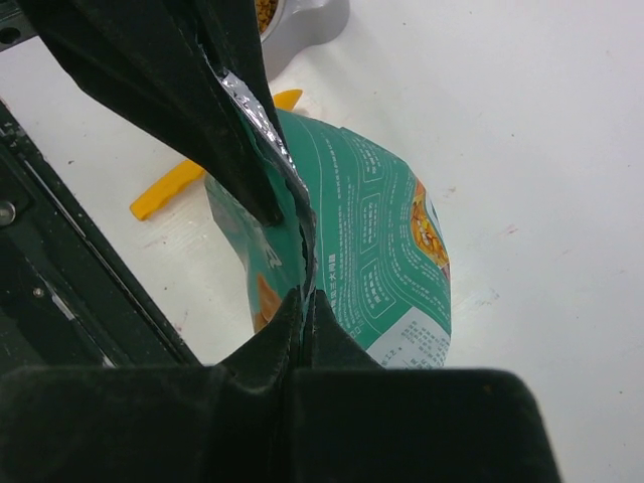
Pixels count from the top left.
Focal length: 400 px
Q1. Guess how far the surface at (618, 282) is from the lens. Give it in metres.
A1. Roughly 0.459 metres from the viewpoint.

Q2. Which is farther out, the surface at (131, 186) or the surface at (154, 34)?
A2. The surface at (131, 186) is further.

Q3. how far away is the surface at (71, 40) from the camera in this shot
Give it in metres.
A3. 0.105 metres.

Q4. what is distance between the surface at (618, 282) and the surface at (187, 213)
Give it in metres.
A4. My estimate is 0.511 metres.

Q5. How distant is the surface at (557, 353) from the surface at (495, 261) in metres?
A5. About 0.133 metres.

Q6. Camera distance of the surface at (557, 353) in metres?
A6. Estimated at 0.461 metres.

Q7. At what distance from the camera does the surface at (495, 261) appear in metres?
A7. Roughly 0.459 metres from the viewpoint.

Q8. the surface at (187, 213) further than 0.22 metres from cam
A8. Yep.

